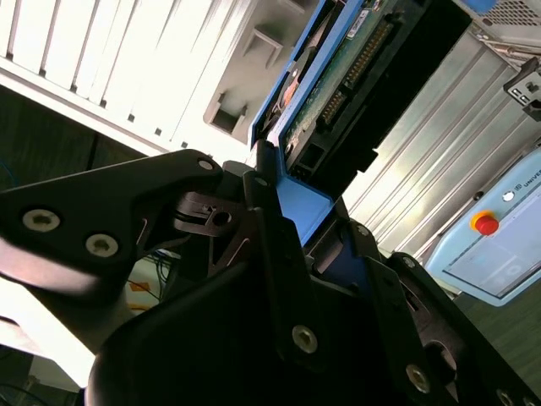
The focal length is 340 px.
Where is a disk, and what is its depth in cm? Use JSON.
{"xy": [338, 77], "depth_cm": 12.5}
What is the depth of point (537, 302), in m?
1.866
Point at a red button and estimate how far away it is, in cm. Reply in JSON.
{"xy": [485, 224], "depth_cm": 48.7}
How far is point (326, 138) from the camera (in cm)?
12.9
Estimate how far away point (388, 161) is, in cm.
50.2
